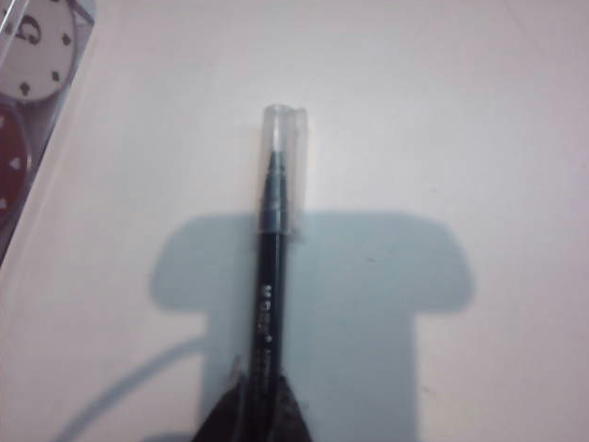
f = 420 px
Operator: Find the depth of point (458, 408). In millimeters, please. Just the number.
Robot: 101
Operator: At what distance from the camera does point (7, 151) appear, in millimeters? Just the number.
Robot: 119
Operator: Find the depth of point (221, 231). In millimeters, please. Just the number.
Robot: 118
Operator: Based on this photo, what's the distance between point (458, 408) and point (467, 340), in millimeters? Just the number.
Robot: 16
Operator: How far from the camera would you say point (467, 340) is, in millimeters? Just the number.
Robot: 104
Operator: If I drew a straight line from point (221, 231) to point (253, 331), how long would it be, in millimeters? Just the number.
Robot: 30
